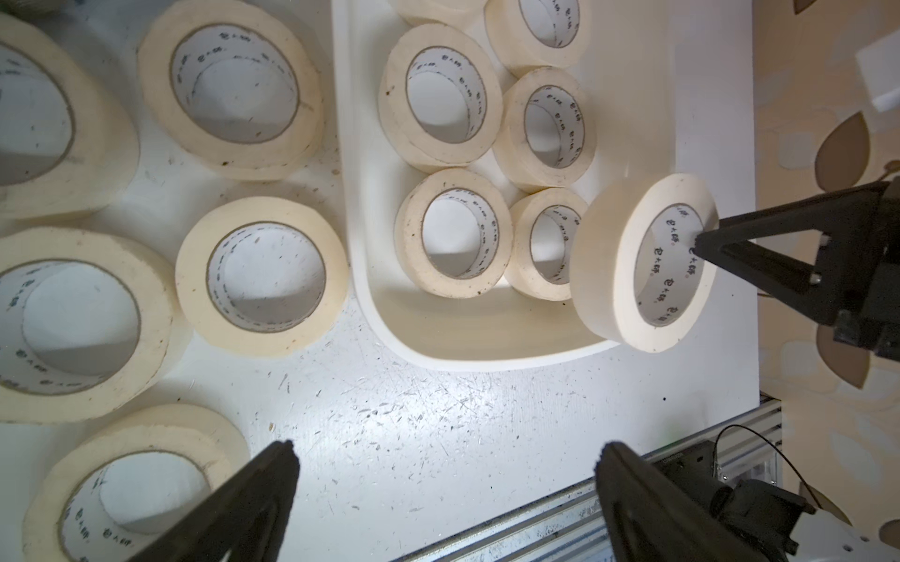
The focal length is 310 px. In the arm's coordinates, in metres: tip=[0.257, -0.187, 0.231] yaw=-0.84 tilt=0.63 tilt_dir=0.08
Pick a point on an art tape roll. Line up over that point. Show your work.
Art tape roll: pixel (207, 38)
Spot straight below the gripper: (354, 340)
Error right in the picture: about -0.107 m
Error up in the picture: about 0.217 m
Picture right, in the arm's axes = (cos(yaw), sin(yaw)) = (cos(-0.84), sin(-0.84)) = (0.667, -0.745)
Picture up, in the arm's axes = (-sin(yaw), cos(yaw)) = (0.745, 0.667)
Move = error right * picture right + error up * picture up = -0.107 * (0.667, -0.745) + 0.217 * (0.745, 0.667) = (0.090, 0.224) m
Target = tip + move = (0.257, -0.187) + (0.090, 0.224) = (0.347, 0.037) m
Distance to move = sqrt(0.090^2 + 0.224^2) = 0.241 m
Lined up before moving (within 0.02 m)? 0.241 >= 0.02, so no
